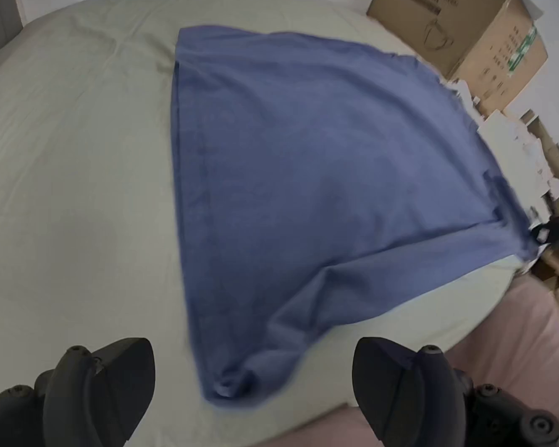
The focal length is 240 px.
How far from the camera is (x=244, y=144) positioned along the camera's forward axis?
0.198m

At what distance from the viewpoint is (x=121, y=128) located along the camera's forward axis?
0.174m

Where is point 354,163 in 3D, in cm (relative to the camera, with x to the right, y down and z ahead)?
(7.4, -5.9, 22.6)

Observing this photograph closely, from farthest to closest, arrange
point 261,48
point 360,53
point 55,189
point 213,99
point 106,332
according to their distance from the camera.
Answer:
point 360,53 > point 261,48 > point 213,99 > point 55,189 > point 106,332

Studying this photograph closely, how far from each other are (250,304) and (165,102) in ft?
0.667

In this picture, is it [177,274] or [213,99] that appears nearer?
[177,274]

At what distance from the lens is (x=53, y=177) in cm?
13.6

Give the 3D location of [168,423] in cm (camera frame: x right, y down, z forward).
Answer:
(-6.4, 12.1, 9.8)

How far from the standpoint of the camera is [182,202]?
0.161m

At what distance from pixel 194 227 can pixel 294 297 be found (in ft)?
0.272

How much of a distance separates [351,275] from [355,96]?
0.250 m

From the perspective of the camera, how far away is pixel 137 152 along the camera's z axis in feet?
0.549

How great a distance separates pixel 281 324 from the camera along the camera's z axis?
0.146 meters

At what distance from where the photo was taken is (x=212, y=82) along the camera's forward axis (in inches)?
8.94

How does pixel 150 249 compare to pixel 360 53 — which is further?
pixel 360 53

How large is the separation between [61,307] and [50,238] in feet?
0.173

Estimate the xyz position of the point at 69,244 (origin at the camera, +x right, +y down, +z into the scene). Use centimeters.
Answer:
(-14.6, 1.3, 12.3)

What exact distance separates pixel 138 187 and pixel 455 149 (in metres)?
0.466

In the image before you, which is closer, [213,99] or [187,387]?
[187,387]

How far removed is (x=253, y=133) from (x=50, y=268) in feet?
0.652

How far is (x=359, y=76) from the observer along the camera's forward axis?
33.4 cm

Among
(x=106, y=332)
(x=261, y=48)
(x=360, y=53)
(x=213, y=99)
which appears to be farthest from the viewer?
(x=360, y=53)

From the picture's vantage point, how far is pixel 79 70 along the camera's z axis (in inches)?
7.81
